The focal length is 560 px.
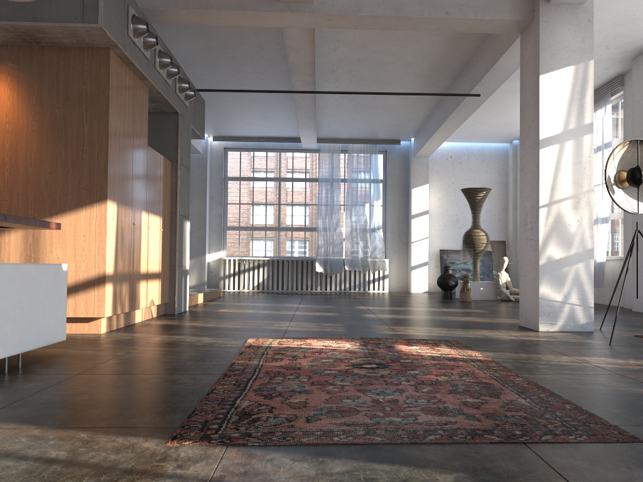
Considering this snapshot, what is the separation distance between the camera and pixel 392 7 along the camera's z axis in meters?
5.98

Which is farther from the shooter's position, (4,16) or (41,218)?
(41,218)

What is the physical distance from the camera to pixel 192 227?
46.3ft

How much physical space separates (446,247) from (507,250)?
163 cm

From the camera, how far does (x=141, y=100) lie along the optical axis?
6.20 m

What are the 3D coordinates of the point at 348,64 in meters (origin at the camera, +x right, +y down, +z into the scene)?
(0.06, -3.09, 9.13)

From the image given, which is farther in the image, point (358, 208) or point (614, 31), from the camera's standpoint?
point (358, 208)

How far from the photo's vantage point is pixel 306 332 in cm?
552

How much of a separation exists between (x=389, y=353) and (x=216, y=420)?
2.00 m

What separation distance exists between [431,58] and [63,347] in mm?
6857

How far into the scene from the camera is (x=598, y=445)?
2072mm

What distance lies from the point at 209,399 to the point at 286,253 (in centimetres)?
1191

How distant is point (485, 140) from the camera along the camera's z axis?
1450cm

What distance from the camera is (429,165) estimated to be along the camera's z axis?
1481 centimetres

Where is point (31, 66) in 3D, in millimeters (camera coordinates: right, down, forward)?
(-2955, -1759, 5228)

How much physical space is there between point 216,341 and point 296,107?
6107 mm

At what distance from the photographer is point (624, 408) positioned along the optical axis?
261 centimetres

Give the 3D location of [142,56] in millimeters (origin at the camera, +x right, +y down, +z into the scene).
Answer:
(-2156, -2085, 5902)

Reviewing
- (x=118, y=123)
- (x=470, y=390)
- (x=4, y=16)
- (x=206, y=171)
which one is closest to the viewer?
(x=470, y=390)

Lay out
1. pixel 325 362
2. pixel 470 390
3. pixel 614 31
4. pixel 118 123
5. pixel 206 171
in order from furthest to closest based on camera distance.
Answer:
pixel 206 171, pixel 614 31, pixel 118 123, pixel 325 362, pixel 470 390

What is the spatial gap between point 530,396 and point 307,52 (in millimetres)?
5857

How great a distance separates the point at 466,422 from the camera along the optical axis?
2342 millimetres

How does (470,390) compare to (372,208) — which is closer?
(470,390)
